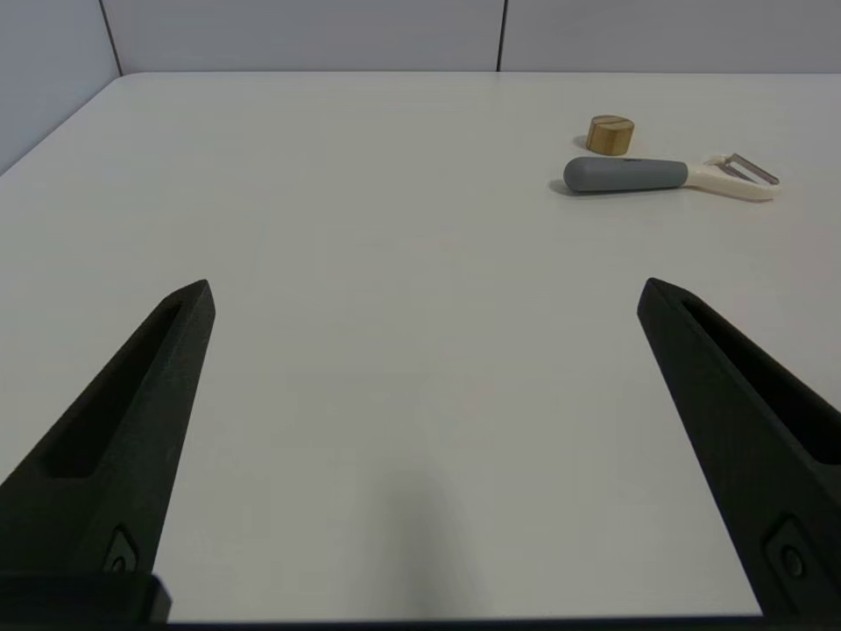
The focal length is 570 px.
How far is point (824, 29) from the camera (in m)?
0.572
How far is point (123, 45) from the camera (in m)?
0.578
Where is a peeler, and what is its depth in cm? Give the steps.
Location: (595, 173)
Opposite edges: (565, 168), (778, 178)
Size in pixels = sqrt((778 - 565)**2 + (178 - 168)**2) = 213 px
Physical size ~ 15.3 cm
Depth = focal length * physical size / size in pixels = 570 * 15.3 / 213 = 40.9 cm
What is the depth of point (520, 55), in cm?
59.3
